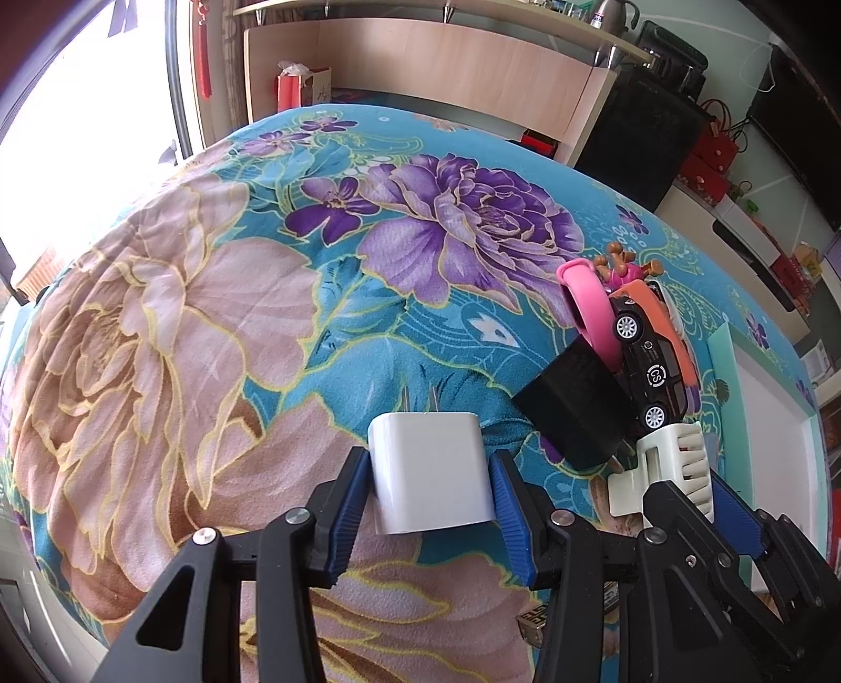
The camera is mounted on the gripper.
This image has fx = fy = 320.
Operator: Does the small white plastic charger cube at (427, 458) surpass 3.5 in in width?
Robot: no
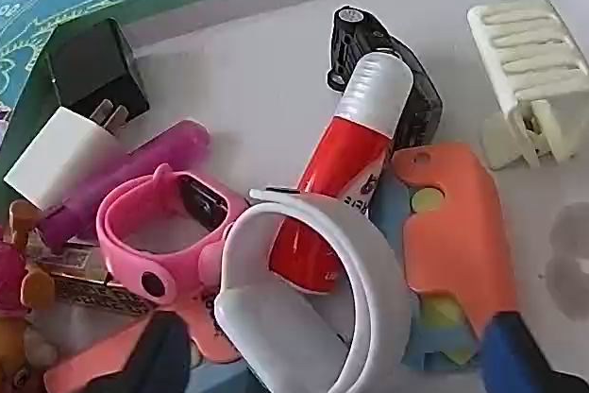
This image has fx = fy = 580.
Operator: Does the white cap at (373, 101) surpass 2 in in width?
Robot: no
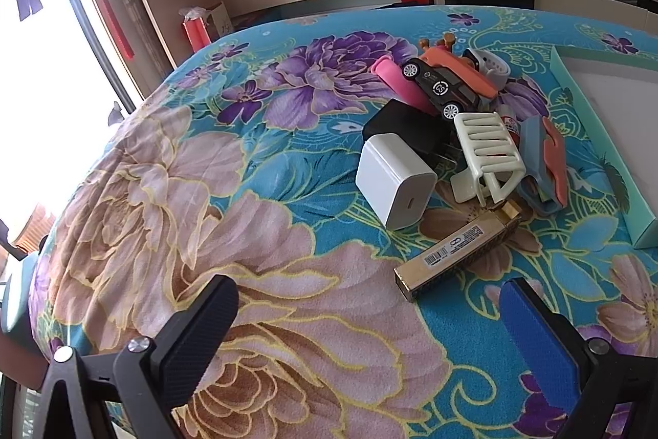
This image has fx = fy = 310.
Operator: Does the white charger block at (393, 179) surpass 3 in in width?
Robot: no
